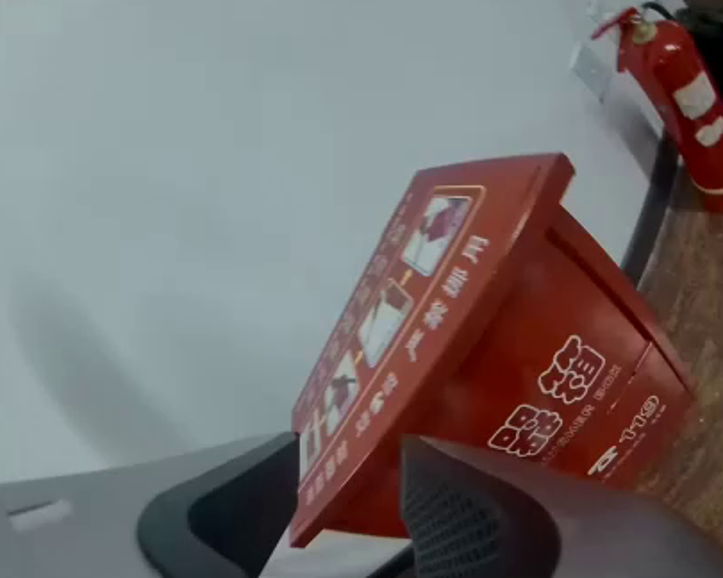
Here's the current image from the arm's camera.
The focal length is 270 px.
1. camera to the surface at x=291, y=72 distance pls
27.7 cm
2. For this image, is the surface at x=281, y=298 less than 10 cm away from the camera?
No
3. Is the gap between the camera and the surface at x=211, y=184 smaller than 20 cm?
No
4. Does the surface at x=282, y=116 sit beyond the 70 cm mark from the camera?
No
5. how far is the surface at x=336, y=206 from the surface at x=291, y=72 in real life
17.7 cm
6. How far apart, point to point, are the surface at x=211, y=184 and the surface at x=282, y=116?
11.7 cm
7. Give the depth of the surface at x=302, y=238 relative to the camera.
31.9 cm
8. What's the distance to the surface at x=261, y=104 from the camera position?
28.1 cm
